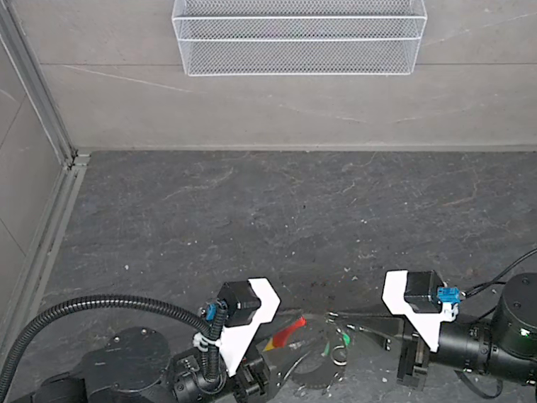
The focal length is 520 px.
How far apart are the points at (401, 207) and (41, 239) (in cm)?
78.9
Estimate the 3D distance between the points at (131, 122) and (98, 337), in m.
0.505
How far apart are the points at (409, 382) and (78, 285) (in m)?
0.717
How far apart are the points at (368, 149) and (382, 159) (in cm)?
4.8
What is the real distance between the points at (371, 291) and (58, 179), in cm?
79.1
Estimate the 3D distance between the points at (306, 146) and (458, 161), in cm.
36.3
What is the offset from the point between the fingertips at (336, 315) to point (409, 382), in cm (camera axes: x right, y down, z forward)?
7.0, 6.0, -3.6
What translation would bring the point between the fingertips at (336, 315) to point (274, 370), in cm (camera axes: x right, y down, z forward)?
-6.6, 3.4, -7.6
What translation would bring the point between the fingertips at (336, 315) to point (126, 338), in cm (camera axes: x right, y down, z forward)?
-18.7, -1.2, -13.5
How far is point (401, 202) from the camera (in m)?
1.132
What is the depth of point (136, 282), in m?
1.006
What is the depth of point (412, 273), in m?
0.467
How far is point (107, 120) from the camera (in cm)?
119.9
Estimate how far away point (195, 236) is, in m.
1.078
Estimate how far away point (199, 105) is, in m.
1.162
